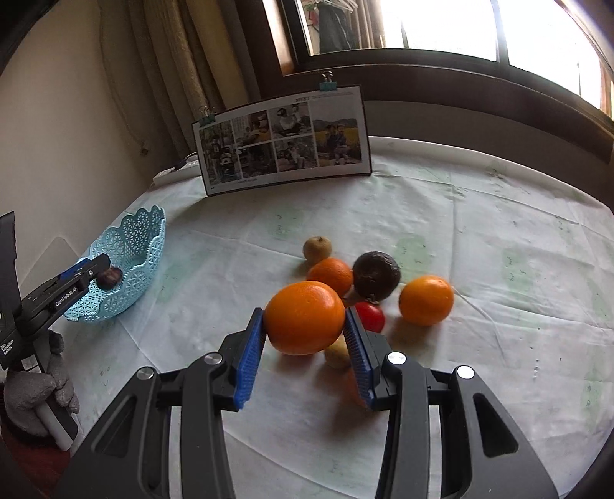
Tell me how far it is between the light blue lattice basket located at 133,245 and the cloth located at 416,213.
approximately 16.8 in

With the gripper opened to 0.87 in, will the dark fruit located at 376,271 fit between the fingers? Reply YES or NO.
NO

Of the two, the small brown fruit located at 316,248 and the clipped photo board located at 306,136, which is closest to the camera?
the small brown fruit

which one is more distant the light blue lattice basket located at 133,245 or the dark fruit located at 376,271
the light blue lattice basket

